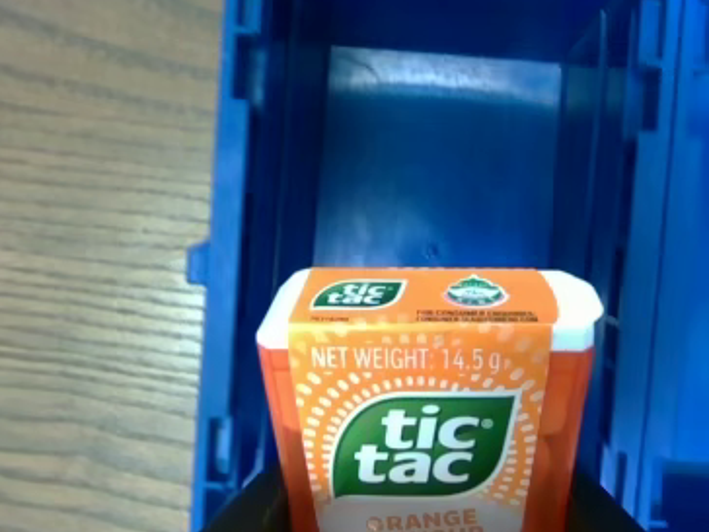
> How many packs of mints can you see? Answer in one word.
One
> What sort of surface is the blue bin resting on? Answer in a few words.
A wooden surface
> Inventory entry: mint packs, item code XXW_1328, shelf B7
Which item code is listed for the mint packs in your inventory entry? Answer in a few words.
XXW_1328
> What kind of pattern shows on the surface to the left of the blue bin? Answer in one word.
Grain
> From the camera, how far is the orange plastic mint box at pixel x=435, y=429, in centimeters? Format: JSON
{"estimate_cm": 7.4}
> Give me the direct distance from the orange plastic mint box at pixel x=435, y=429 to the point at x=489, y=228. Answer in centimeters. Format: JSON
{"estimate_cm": 14.7}
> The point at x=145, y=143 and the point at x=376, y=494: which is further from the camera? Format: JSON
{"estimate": "point at x=145, y=143"}
